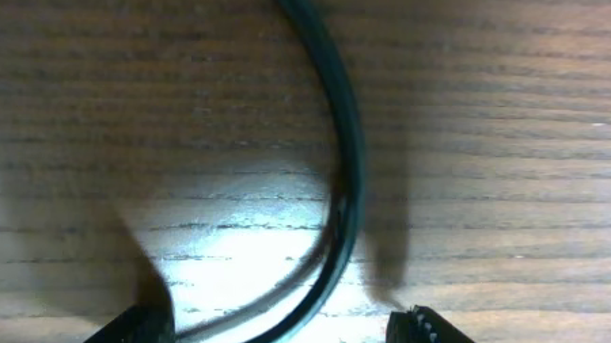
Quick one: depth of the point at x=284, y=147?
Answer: 8.3 cm
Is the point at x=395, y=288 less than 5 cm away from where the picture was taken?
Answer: No
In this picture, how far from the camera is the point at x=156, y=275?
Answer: 8.9 cm
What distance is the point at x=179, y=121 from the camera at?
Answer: 7.6 cm
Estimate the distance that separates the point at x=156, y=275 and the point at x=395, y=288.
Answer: 5.4 cm
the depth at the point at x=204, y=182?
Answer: 8.2 cm
